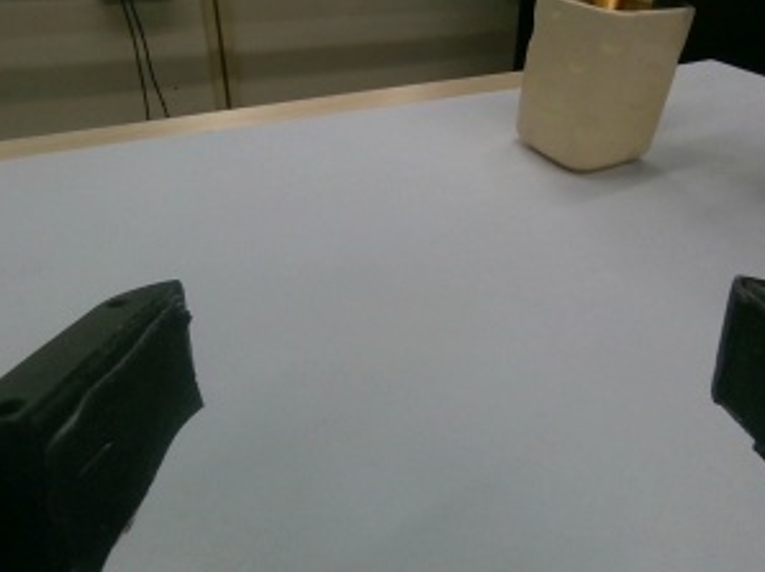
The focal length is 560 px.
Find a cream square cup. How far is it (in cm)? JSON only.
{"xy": [604, 52], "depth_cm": 34.2}
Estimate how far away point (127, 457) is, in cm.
7.1
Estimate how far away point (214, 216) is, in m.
0.33
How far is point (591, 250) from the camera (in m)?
0.32
